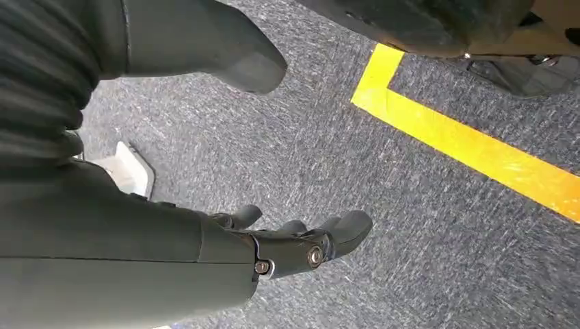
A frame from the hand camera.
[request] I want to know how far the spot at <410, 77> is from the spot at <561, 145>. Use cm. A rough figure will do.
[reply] 26 cm or so.
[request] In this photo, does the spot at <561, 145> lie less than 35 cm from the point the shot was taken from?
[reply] No
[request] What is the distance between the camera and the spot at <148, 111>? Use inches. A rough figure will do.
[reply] 44 in from the camera.
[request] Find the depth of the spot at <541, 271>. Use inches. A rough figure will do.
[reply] Close to 20 in.
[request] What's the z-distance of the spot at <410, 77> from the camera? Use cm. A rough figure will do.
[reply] It's 57 cm away.
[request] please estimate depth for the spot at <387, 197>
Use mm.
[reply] Depth: 631 mm.
